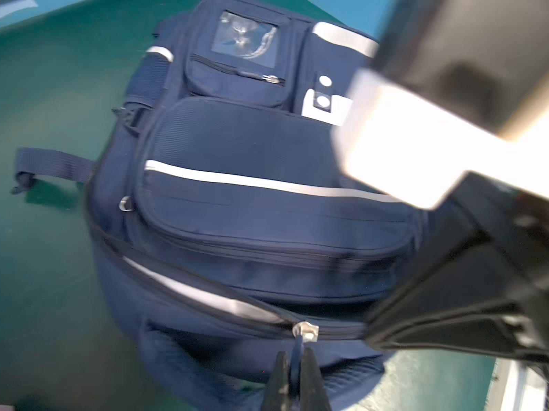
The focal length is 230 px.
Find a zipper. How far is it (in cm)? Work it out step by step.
Location: (271, 79)
Edge pixels: (191, 58), (284, 83)
Size in pixels = √((284 − 191)² + (83 − 58)²) = 96 px
Actual size ≈ 9.9 cm
Distance = focal length × actual size / size in pixels = 230 × 9.9 / 96 = 23.7 cm
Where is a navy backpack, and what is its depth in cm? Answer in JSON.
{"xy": [250, 250], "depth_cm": 15.5}
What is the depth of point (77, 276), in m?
0.198
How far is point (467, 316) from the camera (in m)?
0.092
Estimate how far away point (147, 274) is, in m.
0.139
